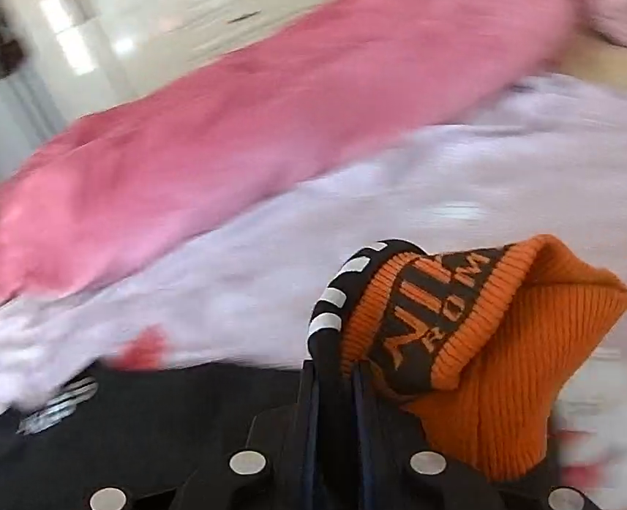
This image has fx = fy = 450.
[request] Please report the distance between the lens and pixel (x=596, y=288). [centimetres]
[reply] 9.9 cm.
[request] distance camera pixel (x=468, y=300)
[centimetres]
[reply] 10.5 cm.
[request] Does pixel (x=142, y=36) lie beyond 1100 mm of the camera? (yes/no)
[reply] Yes.
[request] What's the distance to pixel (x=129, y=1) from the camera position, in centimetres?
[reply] 208.9 cm.
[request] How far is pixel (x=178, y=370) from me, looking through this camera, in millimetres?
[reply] 320 mm.
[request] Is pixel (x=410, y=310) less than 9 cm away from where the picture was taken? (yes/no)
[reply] No.
